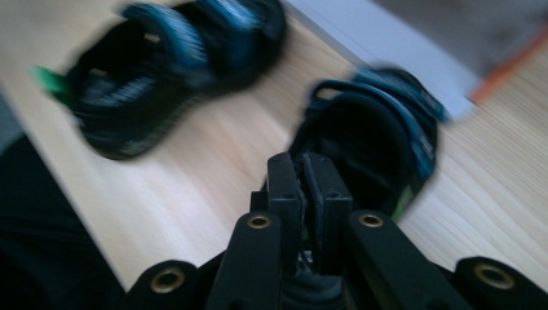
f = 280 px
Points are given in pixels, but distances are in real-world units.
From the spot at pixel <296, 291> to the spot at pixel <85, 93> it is 7.3 inches.
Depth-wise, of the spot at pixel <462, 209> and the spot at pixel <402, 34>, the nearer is the spot at pixel <462, 209>.
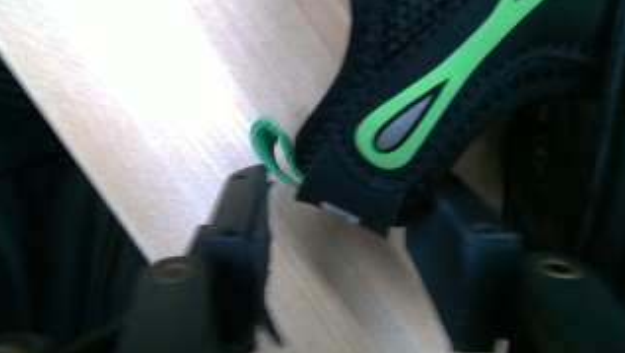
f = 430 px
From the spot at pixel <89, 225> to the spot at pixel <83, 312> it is 1.7 inches.
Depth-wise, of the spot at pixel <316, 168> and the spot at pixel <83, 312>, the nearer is the spot at pixel <316, 168>.
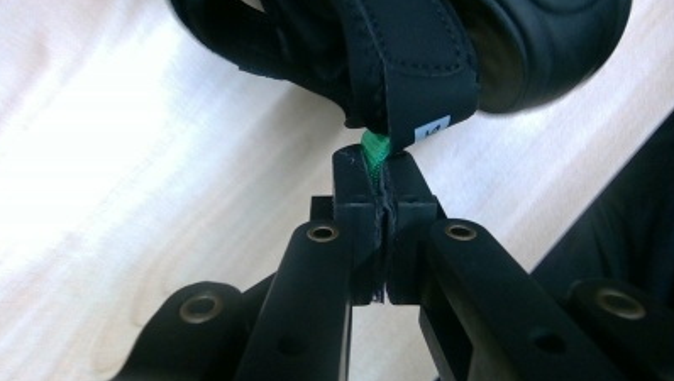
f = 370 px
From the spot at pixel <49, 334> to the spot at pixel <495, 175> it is 9.2 inches.
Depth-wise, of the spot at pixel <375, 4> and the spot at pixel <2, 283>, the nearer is the spot at pixel <375, 4>.
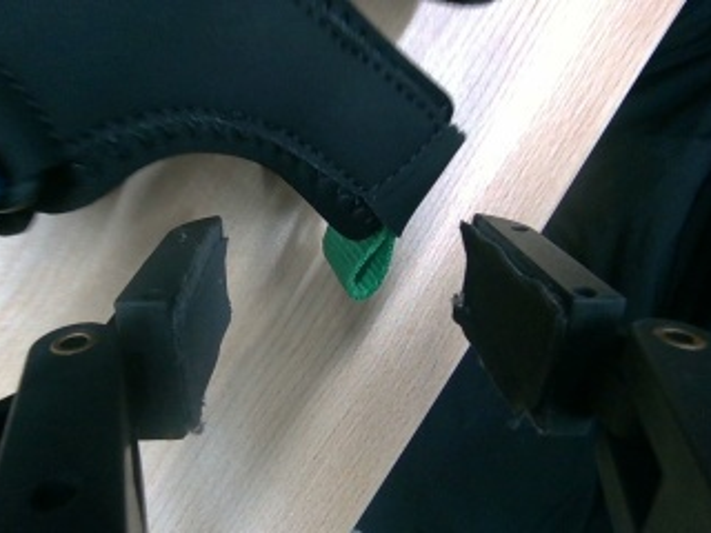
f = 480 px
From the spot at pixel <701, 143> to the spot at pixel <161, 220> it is 8.8 inches.
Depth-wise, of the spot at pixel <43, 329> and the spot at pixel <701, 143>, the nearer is the spot at pixel <43, 329>.
